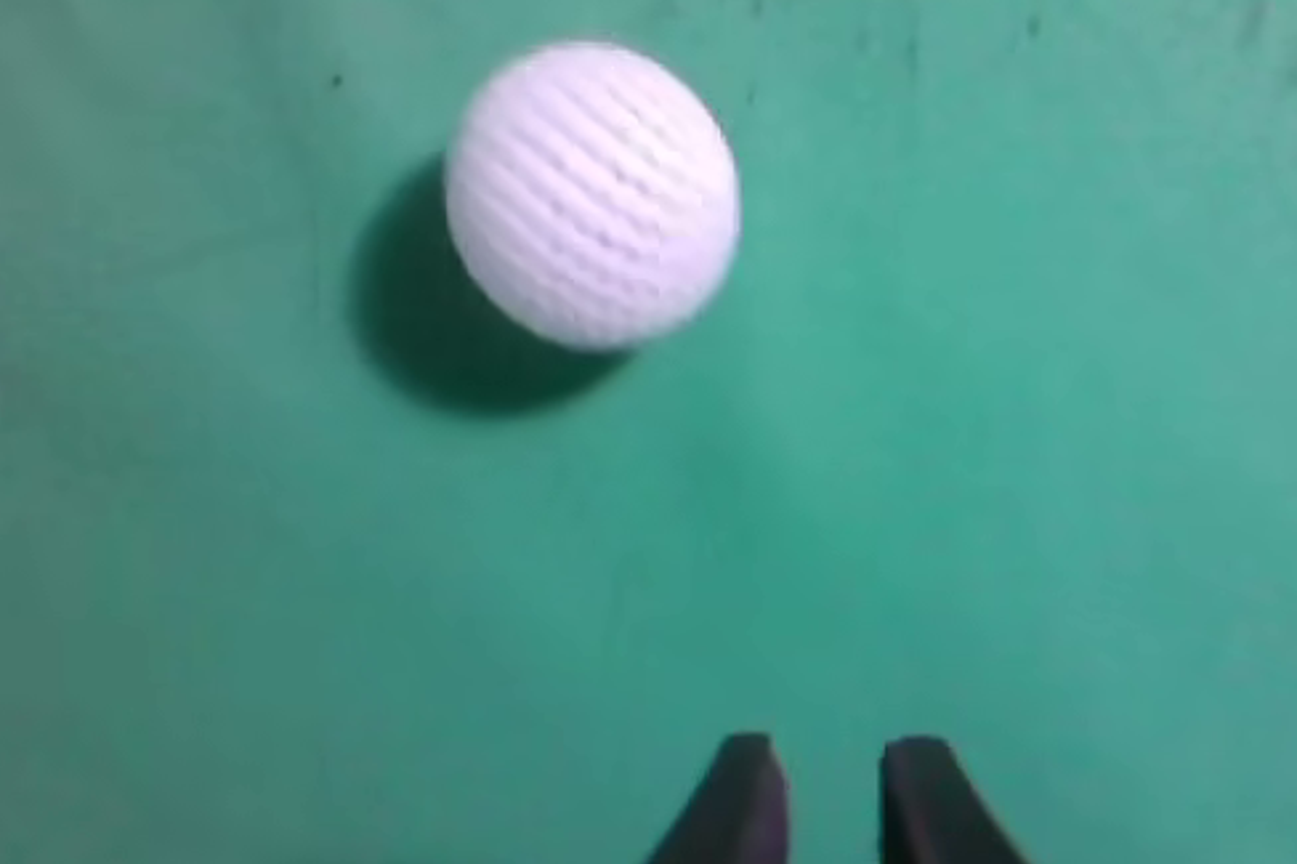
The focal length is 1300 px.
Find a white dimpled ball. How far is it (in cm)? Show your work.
Location: (591, 171)
Endpoints: (483, 88), (702, 308)
Apparent span = √((702 − 483)² + (308 − 88)²) = 310 px
Real span ≈ 3.9 cm
Depth = focal length × real span / apparent span = 1300 × 3.9 / 310 = 16.4 cm
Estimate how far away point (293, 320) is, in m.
0.203
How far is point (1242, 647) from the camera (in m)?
0.220
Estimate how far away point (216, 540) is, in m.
0.204
